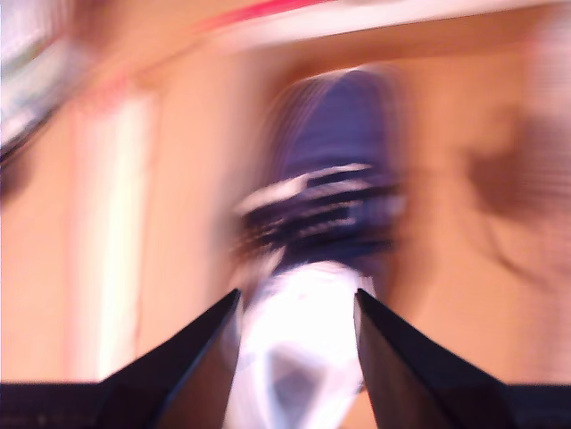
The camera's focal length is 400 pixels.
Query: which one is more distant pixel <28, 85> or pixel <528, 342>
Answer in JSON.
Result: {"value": "pixel <28, 85>"}
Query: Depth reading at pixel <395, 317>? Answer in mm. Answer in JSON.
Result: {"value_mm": 109}
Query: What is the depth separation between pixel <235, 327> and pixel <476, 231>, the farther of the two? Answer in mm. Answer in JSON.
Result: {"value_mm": 173}
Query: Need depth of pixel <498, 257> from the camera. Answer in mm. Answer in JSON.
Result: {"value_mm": 285}
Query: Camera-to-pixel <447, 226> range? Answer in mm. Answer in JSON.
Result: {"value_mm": 300}
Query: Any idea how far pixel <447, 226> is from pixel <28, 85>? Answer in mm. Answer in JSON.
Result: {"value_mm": 496}
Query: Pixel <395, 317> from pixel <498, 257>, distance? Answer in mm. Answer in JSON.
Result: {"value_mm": 211}
